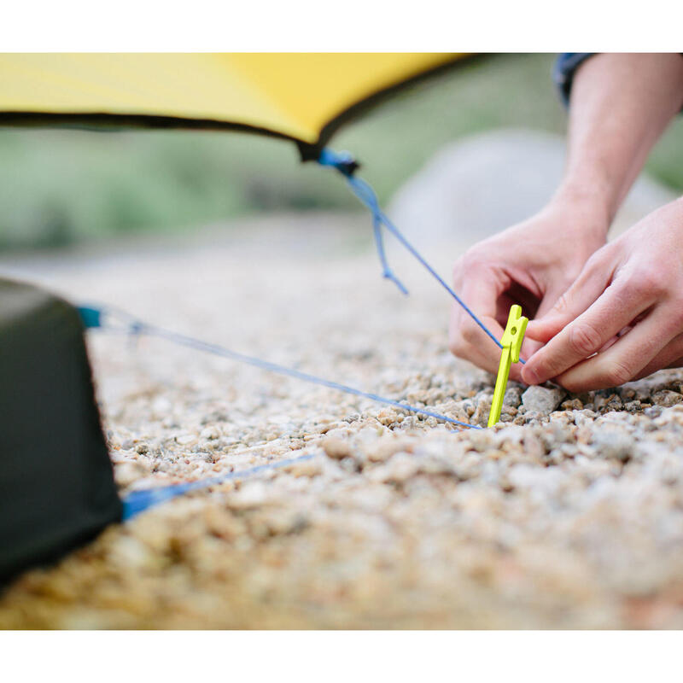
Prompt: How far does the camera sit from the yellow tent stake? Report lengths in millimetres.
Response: Seen from the camera, the yellow tent stake lies at a depth of 519 mm.

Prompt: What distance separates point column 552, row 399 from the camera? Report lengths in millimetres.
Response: The depth of point column 552, row 399 is 534 mm.

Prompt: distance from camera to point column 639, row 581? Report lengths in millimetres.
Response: The distance between the lens and point column 639, row 581 is 380 mm.

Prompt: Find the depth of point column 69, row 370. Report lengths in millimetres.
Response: From where the picture was taken, point column 69, row 370 is about 426 mm away.

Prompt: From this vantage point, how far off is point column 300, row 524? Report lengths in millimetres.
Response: The depth of point column 300, row 524 is 422 mm.

